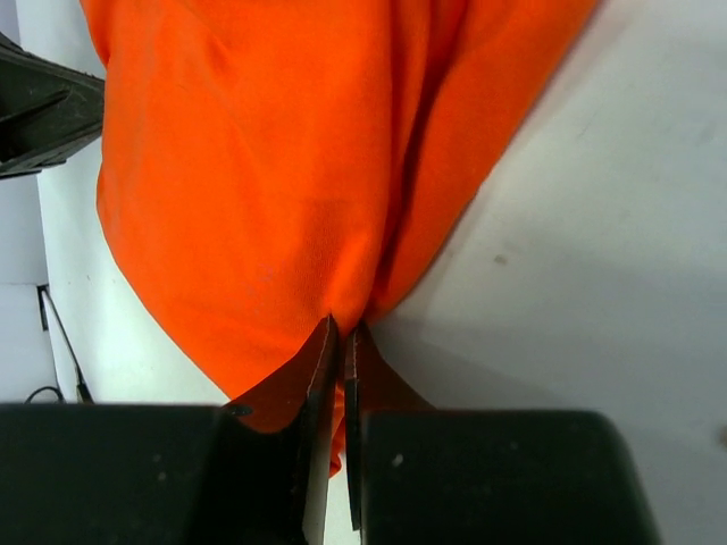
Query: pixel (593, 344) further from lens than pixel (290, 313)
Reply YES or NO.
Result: NO
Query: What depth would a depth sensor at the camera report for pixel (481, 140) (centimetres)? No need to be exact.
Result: About 10 centimeters
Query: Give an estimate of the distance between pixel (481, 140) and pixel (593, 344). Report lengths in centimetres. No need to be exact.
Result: About 5 centimeters
